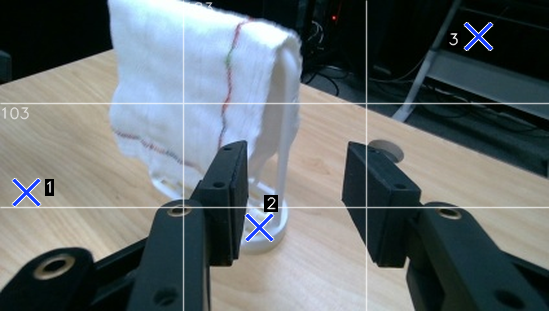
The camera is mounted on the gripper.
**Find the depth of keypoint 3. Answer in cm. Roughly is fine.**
148

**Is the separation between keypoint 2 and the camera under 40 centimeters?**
Yes

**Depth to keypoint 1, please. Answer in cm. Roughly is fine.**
30

